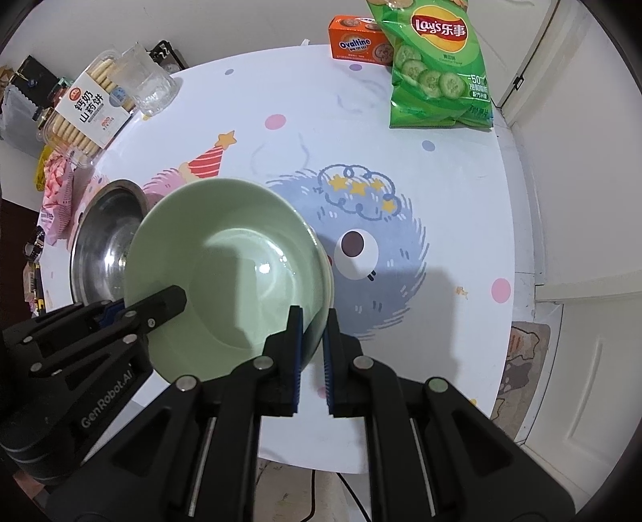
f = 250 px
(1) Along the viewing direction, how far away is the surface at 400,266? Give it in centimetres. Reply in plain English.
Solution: The surface at 400,266 sits 20.7 cm from the camera.
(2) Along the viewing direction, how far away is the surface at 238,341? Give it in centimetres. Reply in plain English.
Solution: The surface at 238,341 sits 15.7 cm from the camera.
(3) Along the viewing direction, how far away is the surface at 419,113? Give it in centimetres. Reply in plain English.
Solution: The surface at 419,113 sits 20.4 cm from the camera.
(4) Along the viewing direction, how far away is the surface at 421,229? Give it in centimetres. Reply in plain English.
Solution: The surface at 421,229 sits 20.9 cm from the camera.
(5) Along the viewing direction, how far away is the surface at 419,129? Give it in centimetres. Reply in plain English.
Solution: The surface at 419,129 sits 22.6 cm from the camera.
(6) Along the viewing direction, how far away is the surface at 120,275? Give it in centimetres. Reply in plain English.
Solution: The surface at 120,275 sits 25.3 cm from the camera.
